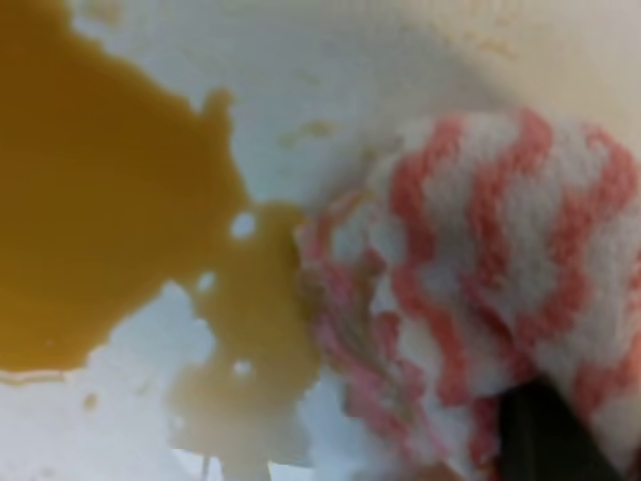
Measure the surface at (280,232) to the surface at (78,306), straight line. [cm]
Approximately 4.9 cm.

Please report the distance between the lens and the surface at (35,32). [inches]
4.2 in from the camera.

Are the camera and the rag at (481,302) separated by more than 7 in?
no

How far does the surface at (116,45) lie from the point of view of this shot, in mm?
About 110 mm from the camera.

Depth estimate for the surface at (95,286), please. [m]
I'd say 0.138 m.

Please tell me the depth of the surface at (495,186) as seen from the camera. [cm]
The depth is 10.8 cm.

